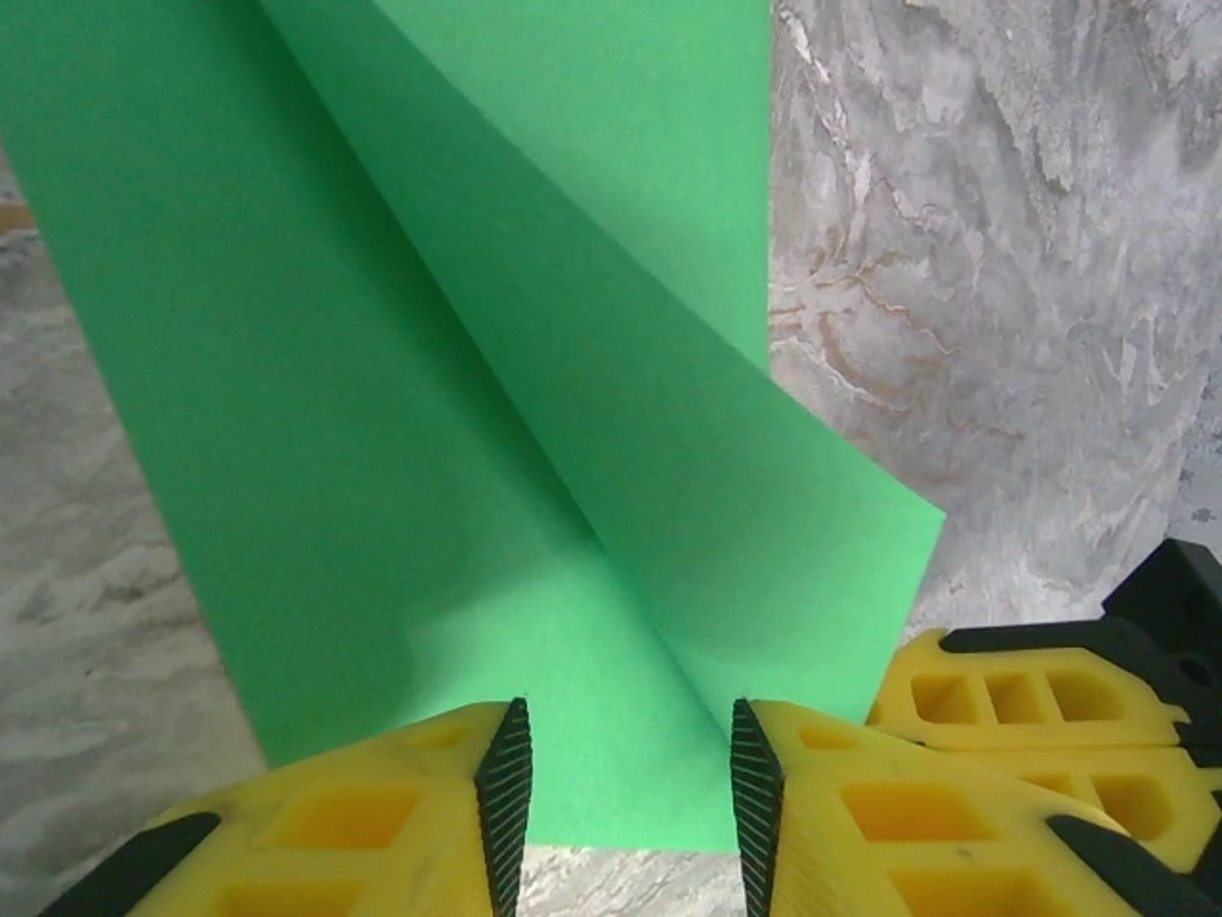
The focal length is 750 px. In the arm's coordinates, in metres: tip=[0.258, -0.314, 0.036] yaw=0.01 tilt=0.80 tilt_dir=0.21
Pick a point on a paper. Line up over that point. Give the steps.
Paper: at (478, 384)
Spot straight below the gripper: (512, 665)
Error right in the image: about -0.004 m
Error up in the image: about 0.042 m
Image right, in the arm's axes = (cos(yaw), sin(yaw)) = (cos(0.01), sin(0.01)) = (1.000, 0.010)
Image up, in the arm's axes = (-sin(yaw), cos(yaw)) = (-0.010, 1.000)
Move = error right * image right + error up * image up = -0.004 * (1.000, 0.010) + 0.042 * (-0.010, 1.000) = (-0.004, 0.042) m
Target = tip + move = (0.258, -0.314) + (-0.004, 0.042) = (0.254, -0.272) m
Length of the move = sqrt((-0.004)^2 + 0.042^2) = 0.042 m
Lined up already (within 0.02 m)? 0.042 >= 0.02, so no
